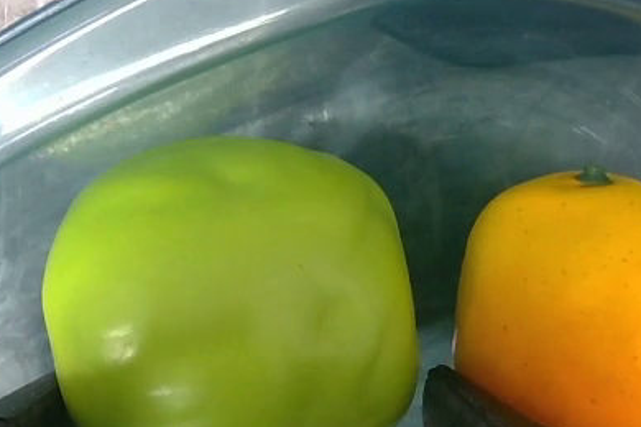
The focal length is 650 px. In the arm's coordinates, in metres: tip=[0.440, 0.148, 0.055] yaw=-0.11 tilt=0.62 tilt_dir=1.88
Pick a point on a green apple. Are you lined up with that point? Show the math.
Green apple: at (232, 337)
Where the gripper would land, going straight down: (254, 380)
Error right in the picture ≈ 0.009 m (as if seen from straight overhead; perspective puts the point's pixel left of the landing spot)
Error up in the picture ≈ 0.025 m
Picture right, in the arm's axes = (cos(yaw), sin(yaw)) = (cos(-0.11), sin(-0.11)) = (0.994, -0.110)
Picture up, in the arm's axes = (-sin(yaw), cos(yaw)) = (0.110, 0.994)
Move = error right × picture right + error up × picture up = 0.009 × (0.994, -0.110) + 0.025 × (0.110, 0.994) = (0.012, 0.024) m
Target = tip + move = (0.440, 0.148) + (0.012, 0.024) = (0.452, 0.172) m
Length of the move = √(0.012² + 0.024²) = 0.027 m
Lined up (within 0.02 m)? 0.027 ≥ 0.02, so no
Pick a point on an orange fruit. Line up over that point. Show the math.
Orange fruit: at (610, 337)
Where the gripper would land, going straight down: (254, 380)
Error right in the picture ≈ 0.069 m
Error up in the picture ≈ 0.025 m
Picture right, in the arm's axes = (cos(yaw), sin(yaw)) = (cos(-0.11), sin(-0.11)) = (0.994, -0.110)
Picture up, in the arm's axes = (-sin(yaw), cos(yaw)) = (0.110, 0.994)
Move = error right × picture right + error up × picture up = 0.069 × (0.994, -0.110) + 0.025 × (0.110, 0.994) = (0.071, 0.017) m
Target = tip + move = (0.440, 0.148) + (0.071, 0.017) = (0.511, 0.165) m
Length of the move = √(0.071² + 0.017²) = 0.073 m
Already lined up (within 0.02 m)? 0.073 ≥ 0.02, so no
